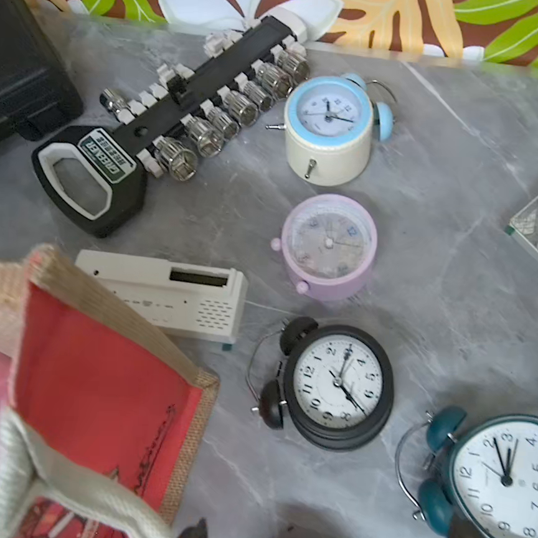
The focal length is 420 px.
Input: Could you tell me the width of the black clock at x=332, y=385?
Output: Approximately 8.6 cm
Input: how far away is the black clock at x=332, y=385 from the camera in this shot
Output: Approximately 31.8 cm
